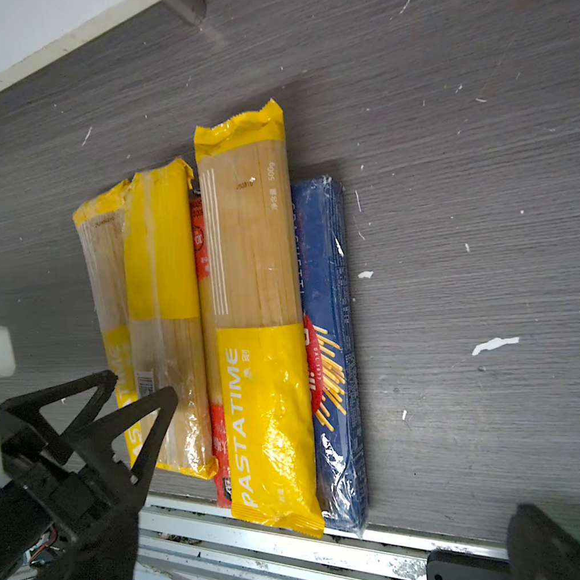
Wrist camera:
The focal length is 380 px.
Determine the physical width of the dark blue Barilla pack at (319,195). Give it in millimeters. 38 millimeters
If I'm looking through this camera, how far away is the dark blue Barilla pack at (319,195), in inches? 11.7 inches
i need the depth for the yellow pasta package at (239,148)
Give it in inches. 11.4 inches
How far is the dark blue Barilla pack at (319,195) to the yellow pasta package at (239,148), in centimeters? 6.8 centimeters
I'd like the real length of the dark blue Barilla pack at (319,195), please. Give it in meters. 0.268 meters
